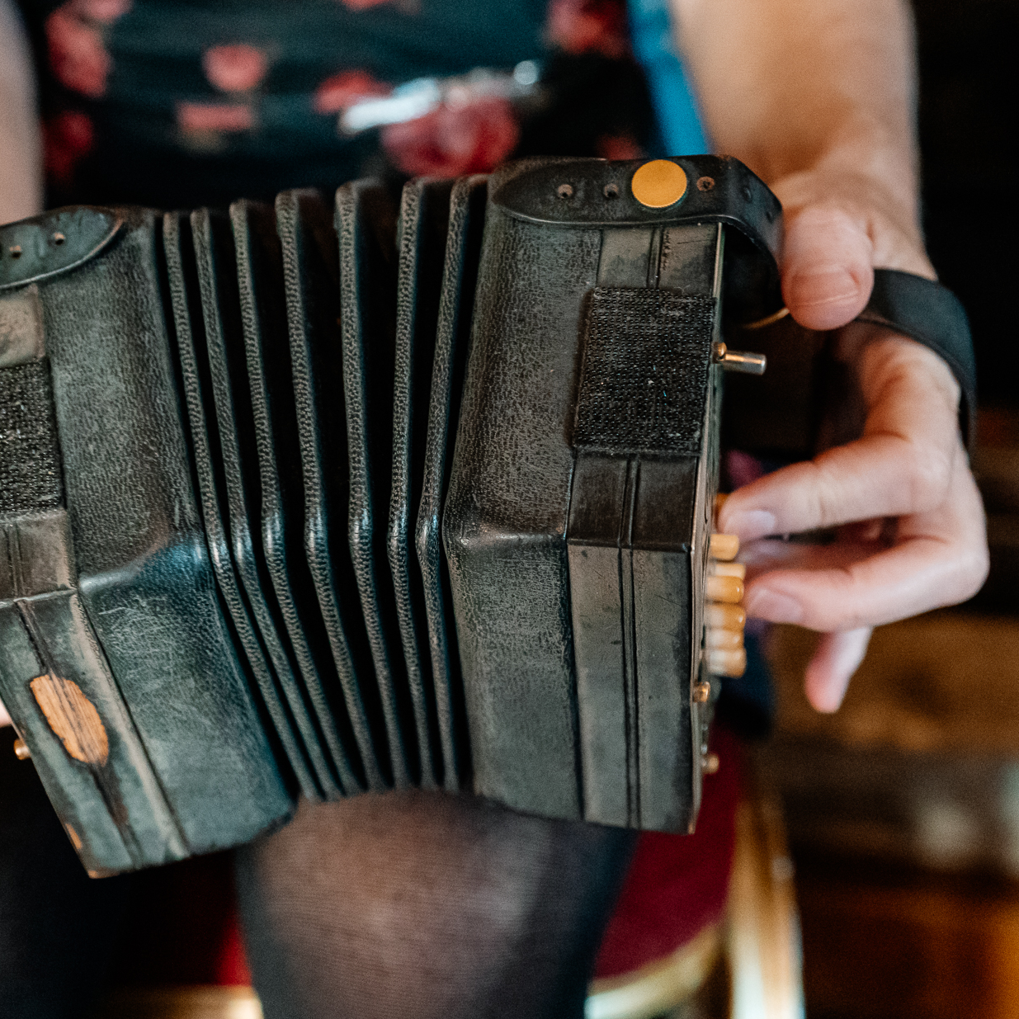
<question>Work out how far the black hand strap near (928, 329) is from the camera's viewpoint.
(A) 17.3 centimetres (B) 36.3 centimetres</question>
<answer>B</answer>
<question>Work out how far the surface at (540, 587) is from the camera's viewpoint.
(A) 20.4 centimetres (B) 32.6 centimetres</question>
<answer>B</answer>
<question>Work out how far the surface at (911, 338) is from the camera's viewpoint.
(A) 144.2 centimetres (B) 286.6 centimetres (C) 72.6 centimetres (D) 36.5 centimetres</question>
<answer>D</answer>
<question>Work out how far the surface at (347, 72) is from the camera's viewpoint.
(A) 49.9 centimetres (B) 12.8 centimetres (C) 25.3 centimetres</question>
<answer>A</answer>
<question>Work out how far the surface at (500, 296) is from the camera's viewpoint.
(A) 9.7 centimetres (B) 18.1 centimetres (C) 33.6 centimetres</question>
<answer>C</answer>
